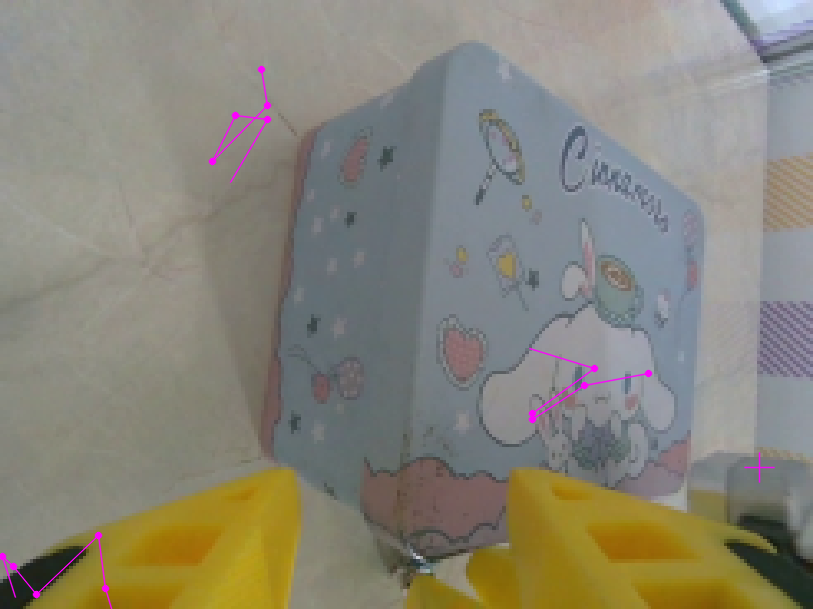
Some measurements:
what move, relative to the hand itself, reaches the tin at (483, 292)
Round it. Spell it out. One inch to the right, one inch up, two inches forward.
